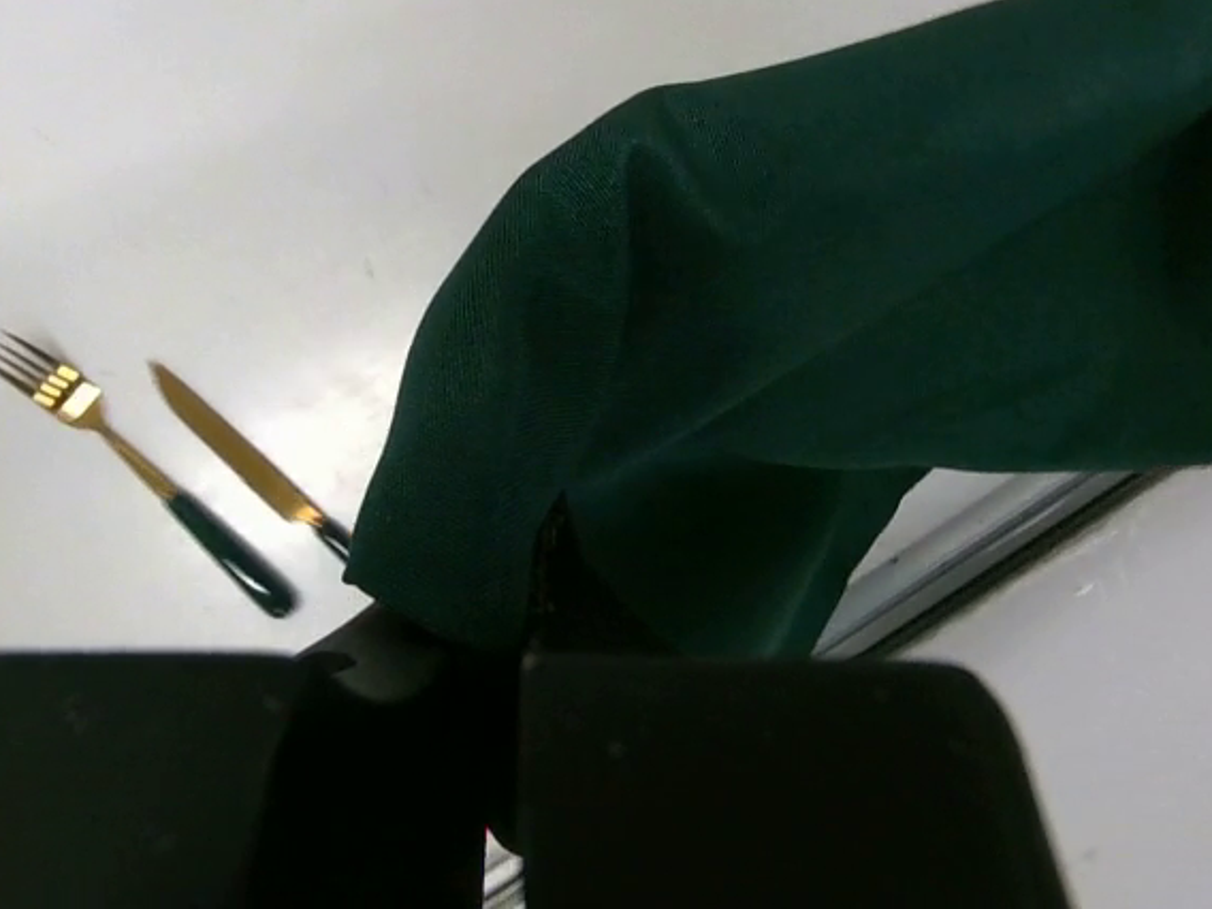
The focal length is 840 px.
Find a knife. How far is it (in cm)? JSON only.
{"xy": [184, 402], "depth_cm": 41.7}
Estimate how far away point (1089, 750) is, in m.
0.44
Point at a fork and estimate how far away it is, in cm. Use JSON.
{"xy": [13, 359], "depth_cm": 41.1}
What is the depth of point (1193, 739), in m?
0.44
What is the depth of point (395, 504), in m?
0.10
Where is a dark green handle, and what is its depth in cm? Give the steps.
Pixel: (250, 572)
Edges: (174, 496), (291, 612)
Size in pixels = √((291 - 174)² + (612 - 496)²) = 165 px
Physical size ≈ 8.2 cm
Distance = focal length · physical size / size in pixels = 840 · 8.2 / 165 = 41.7 cm
